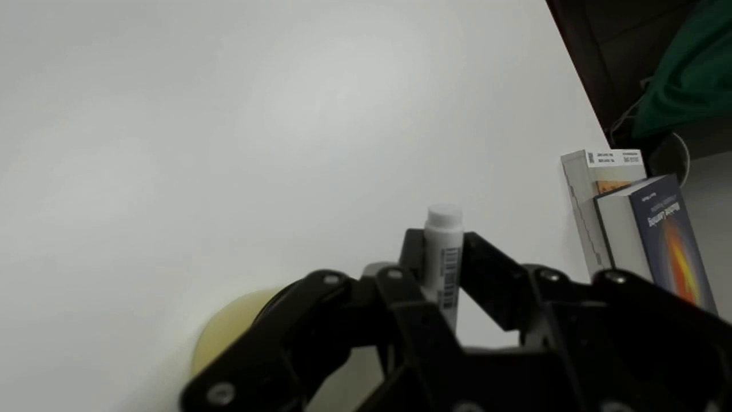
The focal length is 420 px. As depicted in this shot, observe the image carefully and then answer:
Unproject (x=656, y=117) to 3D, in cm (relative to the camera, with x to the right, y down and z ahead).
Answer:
(130.2, -40.9, 189.6)

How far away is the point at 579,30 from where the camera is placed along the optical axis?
92.37 inches

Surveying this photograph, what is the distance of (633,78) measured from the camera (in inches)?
90.53

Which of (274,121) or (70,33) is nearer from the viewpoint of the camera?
(70,33)

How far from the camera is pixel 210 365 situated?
90 mm

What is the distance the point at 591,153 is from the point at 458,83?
0.788ft

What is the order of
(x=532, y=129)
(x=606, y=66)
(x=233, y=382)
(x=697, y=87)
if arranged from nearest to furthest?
(x=233, y=382) < (x=532, y=129) < (x=697, y=87) < (x=606, y=66)

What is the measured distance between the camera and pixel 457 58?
1.578ft

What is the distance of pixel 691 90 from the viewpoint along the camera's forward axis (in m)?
1.798

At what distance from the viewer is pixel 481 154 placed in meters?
0.473

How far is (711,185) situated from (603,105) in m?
0.679

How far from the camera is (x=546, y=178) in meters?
0.555

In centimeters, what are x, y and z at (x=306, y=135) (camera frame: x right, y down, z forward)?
(-4.8, -5.7, 33.0)

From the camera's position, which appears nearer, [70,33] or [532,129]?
[70,33]

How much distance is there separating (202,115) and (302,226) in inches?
4.05

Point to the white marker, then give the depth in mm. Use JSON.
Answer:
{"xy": [445, 265], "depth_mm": 156}

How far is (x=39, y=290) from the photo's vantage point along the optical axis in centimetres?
21.1

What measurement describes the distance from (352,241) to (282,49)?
0.162 meters
